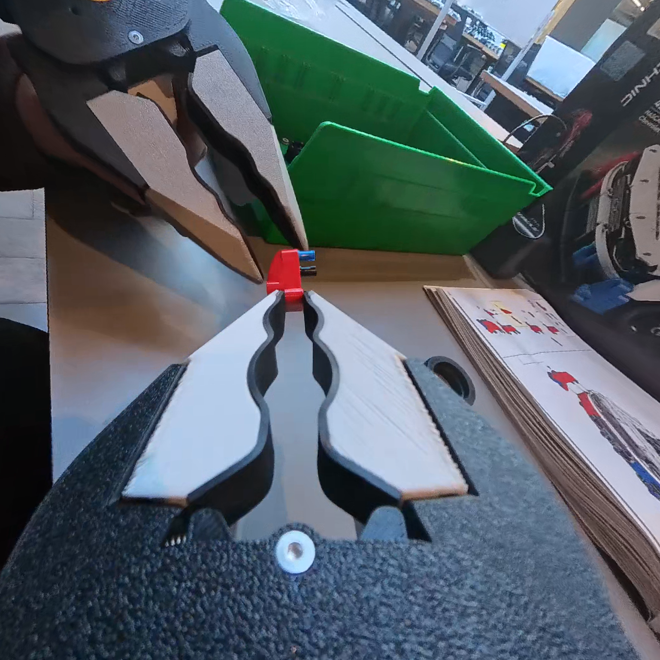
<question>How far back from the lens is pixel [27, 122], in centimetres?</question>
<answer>Around 17.4 centimetres.</answer>
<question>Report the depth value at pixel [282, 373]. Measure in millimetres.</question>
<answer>It's 208 millimetres away.</answer>
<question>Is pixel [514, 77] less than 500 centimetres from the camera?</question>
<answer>yes</answer>
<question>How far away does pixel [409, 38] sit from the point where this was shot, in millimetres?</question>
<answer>It's 3088 millimetres away.</answer>
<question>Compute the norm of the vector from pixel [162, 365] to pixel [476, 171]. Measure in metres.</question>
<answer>0.277 metres</answer>
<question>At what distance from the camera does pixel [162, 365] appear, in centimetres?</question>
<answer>It's 17.4 centimetres away.</answer>
